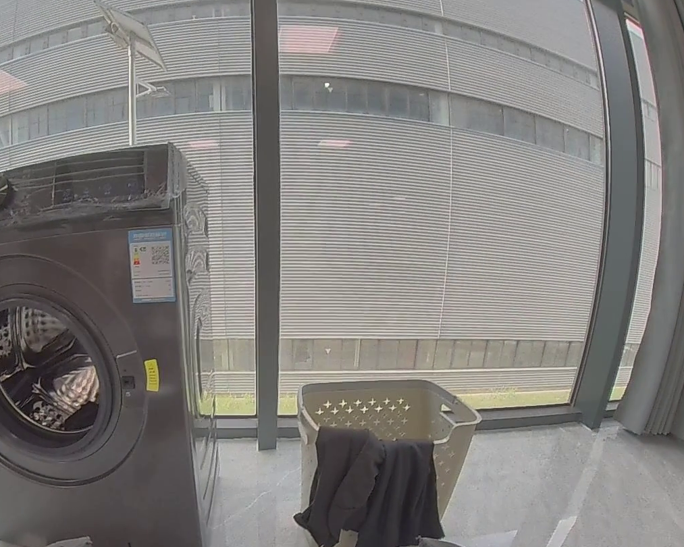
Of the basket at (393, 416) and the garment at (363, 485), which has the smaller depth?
The garment is the nearer one.
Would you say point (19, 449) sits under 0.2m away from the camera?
nope
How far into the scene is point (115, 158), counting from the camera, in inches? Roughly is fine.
Approximately 18in.
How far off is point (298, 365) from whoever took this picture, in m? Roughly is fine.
Roughly 1.22m from the viewpoint.
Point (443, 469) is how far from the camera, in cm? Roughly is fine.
About 68cm from the camera.
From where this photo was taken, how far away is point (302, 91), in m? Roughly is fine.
About 1.13m.
